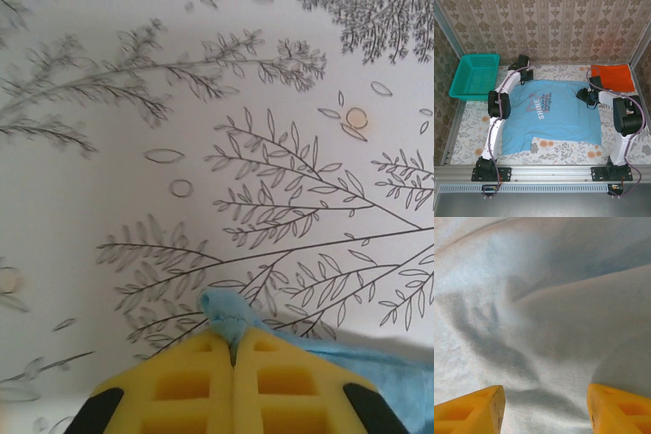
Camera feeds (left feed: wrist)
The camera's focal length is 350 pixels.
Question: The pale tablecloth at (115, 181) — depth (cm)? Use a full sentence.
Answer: In camera coordinates, the pale tablecloth at (115, 181) has a depth of 10.5 centimeters.

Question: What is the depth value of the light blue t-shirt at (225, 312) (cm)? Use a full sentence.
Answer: The light blue t-shirt at (225, 312) sits 9.9 centimeters from the camera.

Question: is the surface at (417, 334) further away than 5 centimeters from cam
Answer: Yes.

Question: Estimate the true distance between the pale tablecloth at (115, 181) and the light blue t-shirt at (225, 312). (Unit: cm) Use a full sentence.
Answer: The light blue t-shirt at (225, 312) lies at a distance from the pale tablecloth at (115, 181) of about 5.0 centimeters.

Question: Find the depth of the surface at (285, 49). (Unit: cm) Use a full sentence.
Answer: The distance between the lens and the surface at (285, 49) is 11.4 centimeters.

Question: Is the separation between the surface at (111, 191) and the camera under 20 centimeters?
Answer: Yes.

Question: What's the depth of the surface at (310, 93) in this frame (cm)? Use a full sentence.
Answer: Along the camera's viewing axis, the surface at (310, 93) is 11.4 centimeters out.

